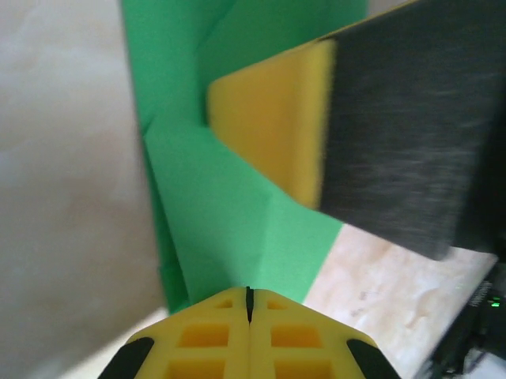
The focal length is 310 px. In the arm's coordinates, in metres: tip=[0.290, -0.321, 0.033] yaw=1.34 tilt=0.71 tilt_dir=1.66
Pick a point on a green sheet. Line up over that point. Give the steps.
Green sheet: pixel (231, 230)
Where the gripper would land: (218, 281)
Error right in the image ≈ 0.005 m
Error up in the image ≈ 0.017 m
Image right, in the arm's axes = (cos(yaw), sin(yaw)) = (cos(1.34), sin(1.34)) = (0.229, 0.973)
Image up, in the arm's axes = (-sin(yaw), cos(yaw)) = (-0.973, 0.229)
Move = error right * image right + error up * image up = 0.005 * (0.229, 0.973) + 0.017 * (-0.973, 0.229) = (-0.015, 0.009) m
New position = tip + move = (0.290, -0.321) + (-0.015, 0.009) = (0.275, -0.312) m
Length of the move = sqrt((-0.015)^2 + 0.009^2) = 0.017 m
Already lined up (within 0.02 m)? 0.017 < 0.02, so yes
